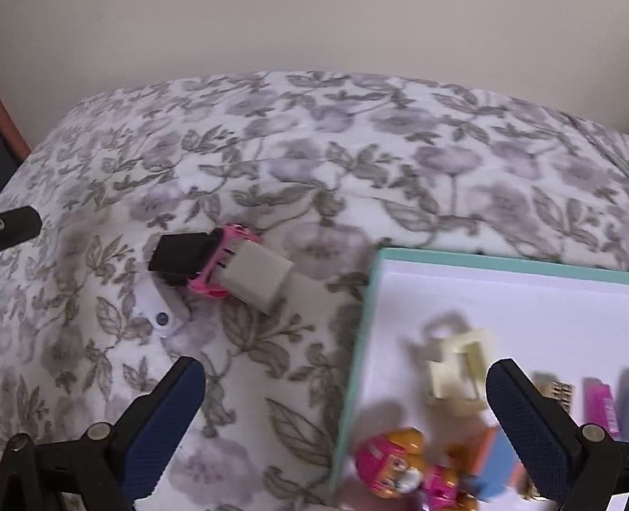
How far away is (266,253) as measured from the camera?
25.3 centimetres

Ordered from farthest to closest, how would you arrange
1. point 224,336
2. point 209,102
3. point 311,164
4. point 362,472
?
point 209,102 > point 311,164 > point 224,336 > point 362,472

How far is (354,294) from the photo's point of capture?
9.95 inches

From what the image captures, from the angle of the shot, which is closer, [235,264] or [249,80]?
[235,264]

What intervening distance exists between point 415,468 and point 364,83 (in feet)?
1.416

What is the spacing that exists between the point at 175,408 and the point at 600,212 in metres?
0.367

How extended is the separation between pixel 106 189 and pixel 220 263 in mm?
281

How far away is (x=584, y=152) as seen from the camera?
0.290 m

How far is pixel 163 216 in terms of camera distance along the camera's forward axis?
1.113ft

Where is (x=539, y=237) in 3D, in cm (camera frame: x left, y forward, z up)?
(-19.2, 24.5, 1.7)

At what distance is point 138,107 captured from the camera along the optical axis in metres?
0.519

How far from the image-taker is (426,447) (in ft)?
0.596

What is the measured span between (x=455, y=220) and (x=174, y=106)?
0.460 metres

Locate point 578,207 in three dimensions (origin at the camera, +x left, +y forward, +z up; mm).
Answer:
(-252, 253, 48)

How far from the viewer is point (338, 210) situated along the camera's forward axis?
11.53 inches

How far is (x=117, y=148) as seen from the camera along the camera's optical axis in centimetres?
45.0

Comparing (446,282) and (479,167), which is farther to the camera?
(479,167)

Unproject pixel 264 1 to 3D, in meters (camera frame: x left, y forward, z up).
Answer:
(0.083, 0.396, 0.376)

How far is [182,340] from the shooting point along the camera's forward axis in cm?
25.7

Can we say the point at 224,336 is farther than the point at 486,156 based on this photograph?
No

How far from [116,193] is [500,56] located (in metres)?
0.534

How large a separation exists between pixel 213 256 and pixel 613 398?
32.1cm

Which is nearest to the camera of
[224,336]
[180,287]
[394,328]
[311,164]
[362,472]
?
[362,472]
